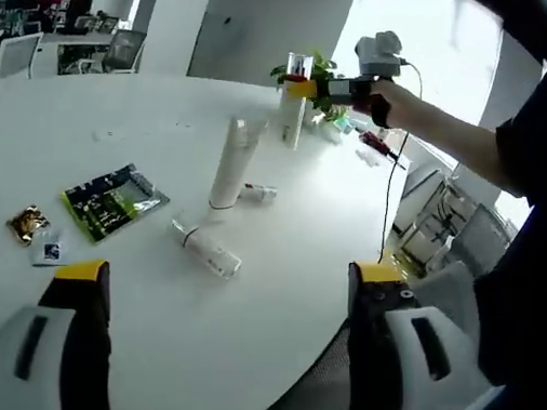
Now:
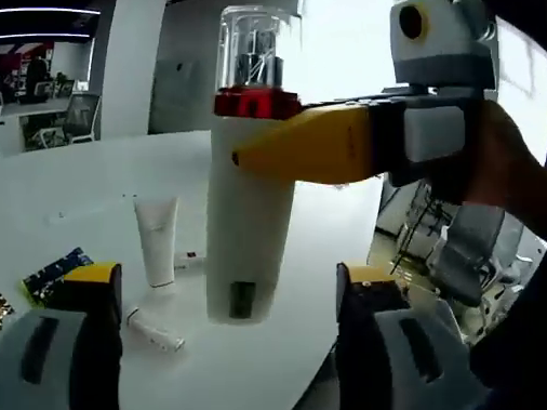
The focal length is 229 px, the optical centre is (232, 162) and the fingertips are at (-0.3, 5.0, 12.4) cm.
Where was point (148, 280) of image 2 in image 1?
[210, 201]
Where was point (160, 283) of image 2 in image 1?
[221, 206]
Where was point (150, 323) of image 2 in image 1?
[210, 243]
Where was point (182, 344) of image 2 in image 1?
[238, 269]
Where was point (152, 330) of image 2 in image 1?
[213, 249]
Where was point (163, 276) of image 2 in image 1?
[226, 199]
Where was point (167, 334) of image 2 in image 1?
[226, 256]
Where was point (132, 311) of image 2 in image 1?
[190, 230]
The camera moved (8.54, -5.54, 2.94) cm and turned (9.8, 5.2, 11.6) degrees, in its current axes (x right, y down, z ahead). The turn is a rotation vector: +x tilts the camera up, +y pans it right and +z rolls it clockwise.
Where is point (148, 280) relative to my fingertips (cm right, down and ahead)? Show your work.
Same point in image 1: (210, 201)
Lens distortion: too large to triangulate
Estimated depth: about 30.0 cm
Right of the camera: about -12.9 cm
Down from the camera: about 18.2 cm
From the fingertips = (right, down, depth) - fingertips = (-12.9, 18.2, 30.0) - (-0.3, 5.0, 12.4) = (-12.6, 13.2, 17.6) cm
Between the fingers? no
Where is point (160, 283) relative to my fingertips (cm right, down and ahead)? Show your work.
Same point in image 1: (221, 206)
Lens distortion: too large to triangulate
Estimated depth: about 30.3 cm
Right of the camera: about -11.1 cm
Down from the camera: about 18.7 cm
From the fingertips = (right, down, depth) - fingertips = (-11.1, 18.7, 30.3) - (-0.3, 5.0, 12.4) = (-10.8, 13.7, 17.9) cm
Between the fingers? no
